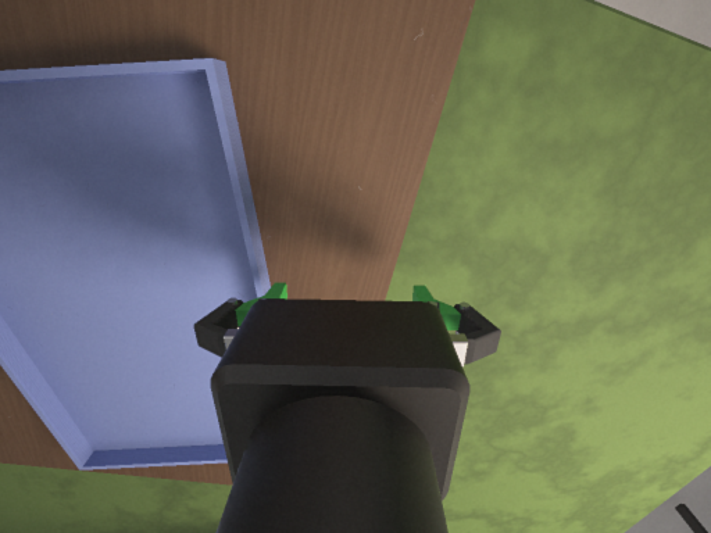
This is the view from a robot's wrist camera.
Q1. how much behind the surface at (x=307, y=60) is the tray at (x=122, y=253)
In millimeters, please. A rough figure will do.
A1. approx. 40 mm

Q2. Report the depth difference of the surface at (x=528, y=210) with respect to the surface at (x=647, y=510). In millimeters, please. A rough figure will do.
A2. approx. -157 mm

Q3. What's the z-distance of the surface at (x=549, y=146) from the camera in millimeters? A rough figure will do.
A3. approx. 171 mm

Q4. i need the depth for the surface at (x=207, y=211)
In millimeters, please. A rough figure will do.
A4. approx. 179 mm

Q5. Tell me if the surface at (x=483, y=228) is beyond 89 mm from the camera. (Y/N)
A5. Y

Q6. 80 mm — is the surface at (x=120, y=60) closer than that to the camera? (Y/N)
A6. N

